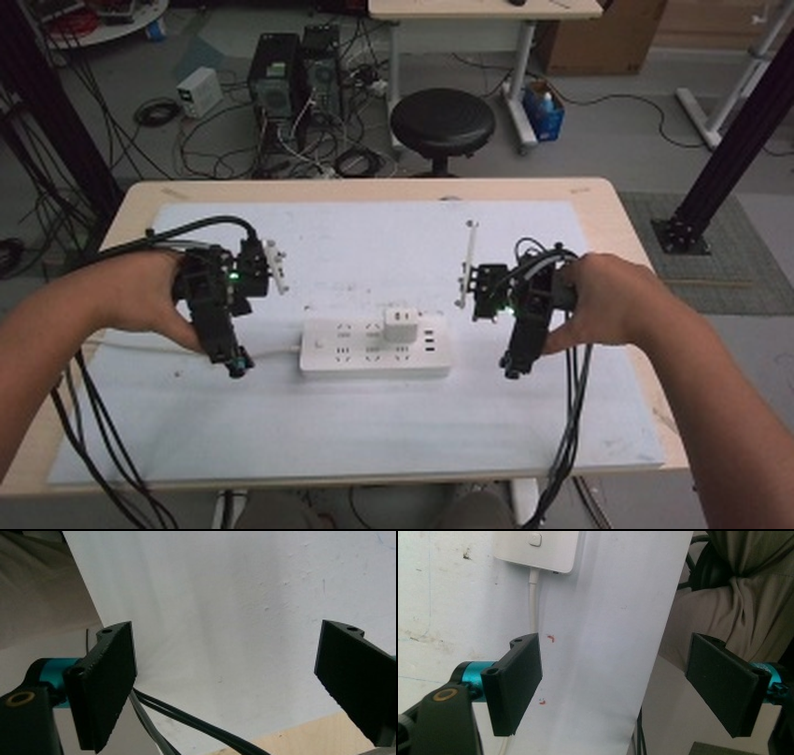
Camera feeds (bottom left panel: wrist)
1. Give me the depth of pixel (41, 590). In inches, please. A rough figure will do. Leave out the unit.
14
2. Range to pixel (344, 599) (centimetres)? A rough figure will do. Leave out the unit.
28
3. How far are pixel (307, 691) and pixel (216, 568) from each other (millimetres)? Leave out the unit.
195
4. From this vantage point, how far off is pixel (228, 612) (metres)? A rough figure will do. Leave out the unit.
0.27
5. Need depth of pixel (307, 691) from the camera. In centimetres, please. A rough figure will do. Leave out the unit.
32
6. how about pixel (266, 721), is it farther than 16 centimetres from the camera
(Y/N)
Y
